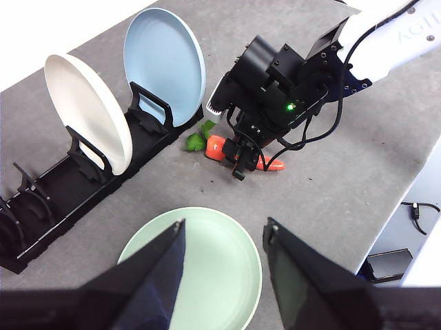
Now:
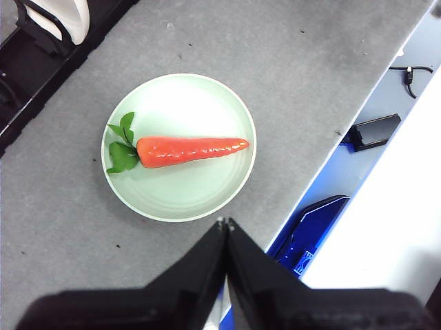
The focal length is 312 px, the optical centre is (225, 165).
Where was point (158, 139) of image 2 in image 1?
hidden
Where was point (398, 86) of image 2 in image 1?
[406, 220]
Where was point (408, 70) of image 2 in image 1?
[414, 206]
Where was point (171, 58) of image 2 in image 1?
[194, 191]
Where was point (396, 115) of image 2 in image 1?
[406, 250]
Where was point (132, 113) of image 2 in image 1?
hidden
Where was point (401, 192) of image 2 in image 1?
out of view
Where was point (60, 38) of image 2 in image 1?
[102, 168]
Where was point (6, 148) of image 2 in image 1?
[29, 262]
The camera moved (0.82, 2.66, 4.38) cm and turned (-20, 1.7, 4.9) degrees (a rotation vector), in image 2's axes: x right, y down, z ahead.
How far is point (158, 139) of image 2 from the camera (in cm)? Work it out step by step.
Match in image 1: hidden, so can't triangulate
Depth by eye ≈ 38.4 cm
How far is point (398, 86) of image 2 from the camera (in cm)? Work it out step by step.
Match in image 1: (406, 220)
Lens distortion: small
With the camera's turn undone = (406, 220) rotated by (20, -1.7, -4.9) degrees = (395, 95)
Parallax in y = 95 − 86 = 9 px, too small to triangulate
Depth by eye ≈ 128.6 cm
